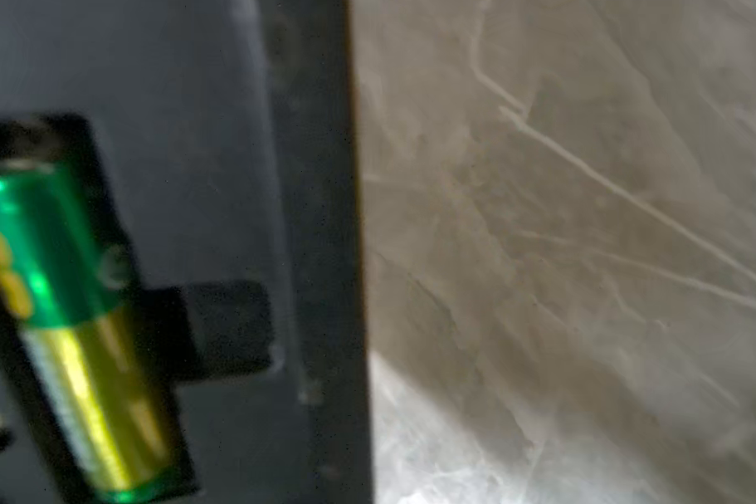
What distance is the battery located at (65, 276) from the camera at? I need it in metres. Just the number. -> 0.06
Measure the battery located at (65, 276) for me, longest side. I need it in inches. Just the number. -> 2
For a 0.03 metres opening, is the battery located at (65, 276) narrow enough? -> yes
